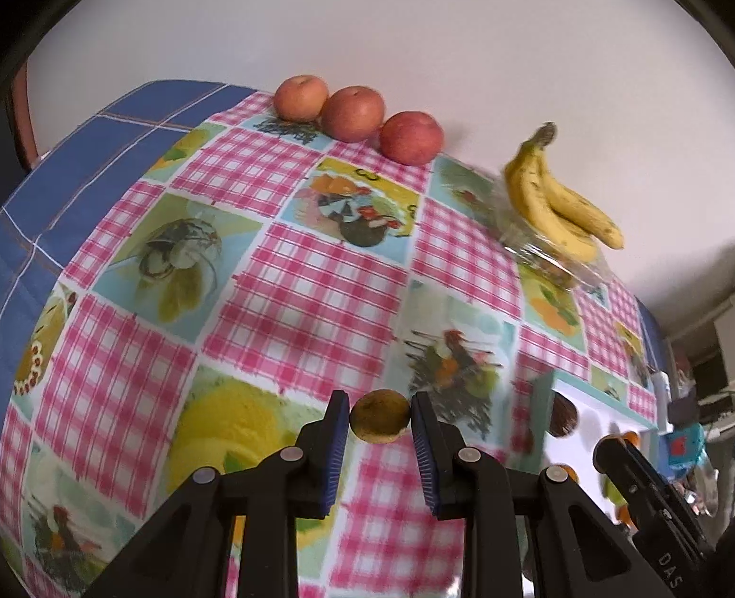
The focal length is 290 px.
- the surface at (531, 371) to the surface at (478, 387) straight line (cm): 6.9
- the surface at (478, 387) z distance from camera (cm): 21.7
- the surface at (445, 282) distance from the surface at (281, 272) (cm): 13.9
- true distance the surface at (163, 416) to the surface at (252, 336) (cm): 8.3
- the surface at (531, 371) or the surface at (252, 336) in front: surface at (252, 336)
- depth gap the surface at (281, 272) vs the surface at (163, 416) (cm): 7.4
